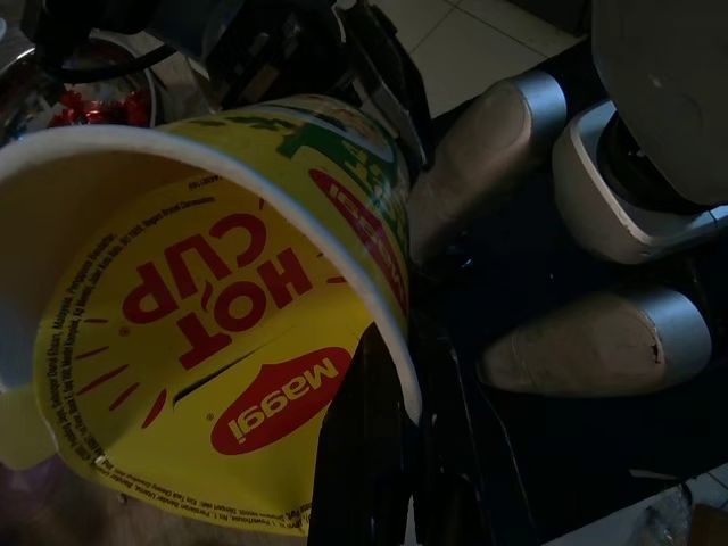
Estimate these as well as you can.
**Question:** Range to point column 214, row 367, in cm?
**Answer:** 12.0

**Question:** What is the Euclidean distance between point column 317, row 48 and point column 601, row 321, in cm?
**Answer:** 31.6

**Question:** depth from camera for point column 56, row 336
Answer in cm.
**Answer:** 9.3

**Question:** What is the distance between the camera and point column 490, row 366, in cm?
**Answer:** 61.0

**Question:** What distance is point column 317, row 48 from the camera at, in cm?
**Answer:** 17.7

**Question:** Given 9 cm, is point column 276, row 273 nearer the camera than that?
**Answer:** no

